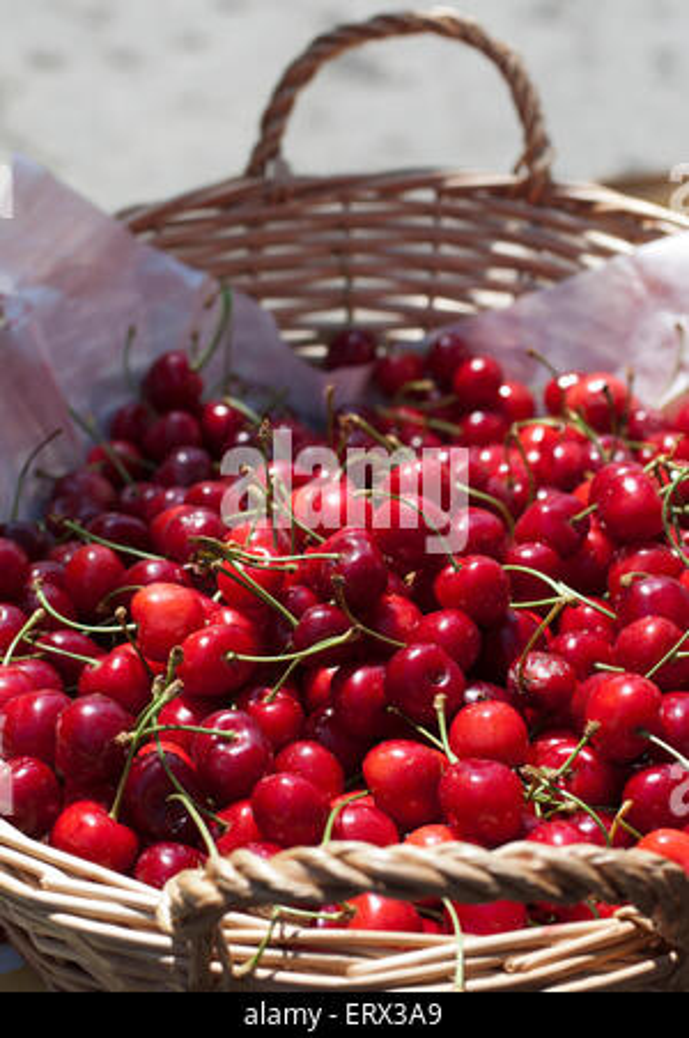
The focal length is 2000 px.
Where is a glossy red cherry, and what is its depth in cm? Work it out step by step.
Location: (161, 793)
Opposite edges: (157, 742), (166, 841)
Size in pixels = √((166 − 157)² + (841 − 742)²) = 99 px
True size ≈ 2.3 cm
Distance = focal length × true size / size in pixels = 2000 × 2.3 / 99 = 46.5 cm
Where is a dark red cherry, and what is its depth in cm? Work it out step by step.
Location: (230, 756)
Opposite edges: (223, 807), (237, 710)
Size in pixels = √((237 − 223)² + (807 − 710)²) = 98 px
True size ≈ 2.3 cm
Distance = focal length × true size / size in pixels = 2000 × 2.3 / 98 = 46.9 cm
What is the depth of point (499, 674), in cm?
50.8
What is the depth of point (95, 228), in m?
0.638
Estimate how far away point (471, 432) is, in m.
0.645
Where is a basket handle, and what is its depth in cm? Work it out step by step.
Location: (407, 28)
Opposite edges: (281, 81), (533, 86)
Size in pixels = √((533 − 281)² + (86 − 81)²) = 252 px
True size ≈ 8.4 cm
Distance = focal length × true size / size in pixels = 2000 × 8.4 / 252 = 66.7 cm
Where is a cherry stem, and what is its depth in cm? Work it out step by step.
Location: (141, 726)
Opposite edges: (111, 816), (177, 655)
Size in pixels = √((177 − 111)² + (816 − 655)²) = 174 px
True size ≈ 4.1 cm
Distance = focal length × true size / size in pixels = 2000 × 4.1 / 174 = 47.1 cm
